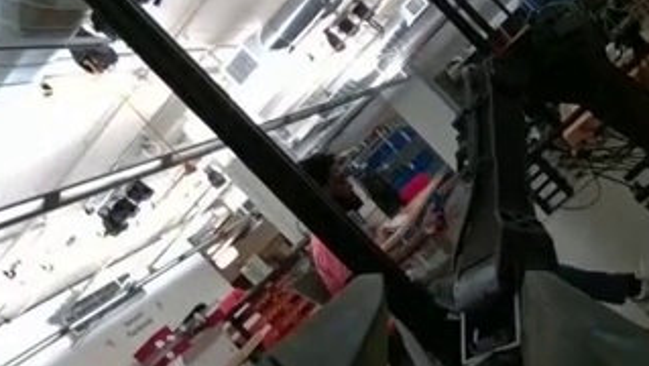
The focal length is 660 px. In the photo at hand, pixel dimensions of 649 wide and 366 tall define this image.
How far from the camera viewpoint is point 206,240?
17.279 feet

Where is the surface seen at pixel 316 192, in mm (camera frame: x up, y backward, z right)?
(-10, -751, -7)

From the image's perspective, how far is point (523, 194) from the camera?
0.49m

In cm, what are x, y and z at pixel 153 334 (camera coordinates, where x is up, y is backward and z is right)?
(-113.1, -506.1, -126.0)

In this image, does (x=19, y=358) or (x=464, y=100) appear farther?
(x=19, y=358)

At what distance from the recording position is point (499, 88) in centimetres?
53.6

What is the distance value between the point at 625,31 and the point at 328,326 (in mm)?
2405

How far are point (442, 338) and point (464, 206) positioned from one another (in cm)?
26.8

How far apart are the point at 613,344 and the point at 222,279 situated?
5244mm

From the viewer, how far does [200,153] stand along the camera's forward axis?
525.3 cm

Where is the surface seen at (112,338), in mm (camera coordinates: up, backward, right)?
(-1150, -5034, -1546)

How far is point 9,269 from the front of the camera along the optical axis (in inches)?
191.66

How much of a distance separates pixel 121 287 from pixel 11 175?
59.39 inches

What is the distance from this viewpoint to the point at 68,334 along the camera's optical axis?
501.3cm

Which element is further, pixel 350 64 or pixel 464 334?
pixel 350 64

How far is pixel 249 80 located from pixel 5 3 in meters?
2.60

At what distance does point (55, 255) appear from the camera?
198.08 inches

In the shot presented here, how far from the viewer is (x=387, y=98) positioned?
5.26 metres

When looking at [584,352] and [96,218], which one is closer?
[584,352]

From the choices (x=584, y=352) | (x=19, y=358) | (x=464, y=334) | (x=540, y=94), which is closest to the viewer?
(x=584, y=352)

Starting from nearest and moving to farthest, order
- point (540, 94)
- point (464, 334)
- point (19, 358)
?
1. point (464, 334)
2. point (540, 94)
3. point (19, 358)

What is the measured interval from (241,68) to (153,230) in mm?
1428

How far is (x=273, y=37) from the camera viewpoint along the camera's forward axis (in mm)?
5332
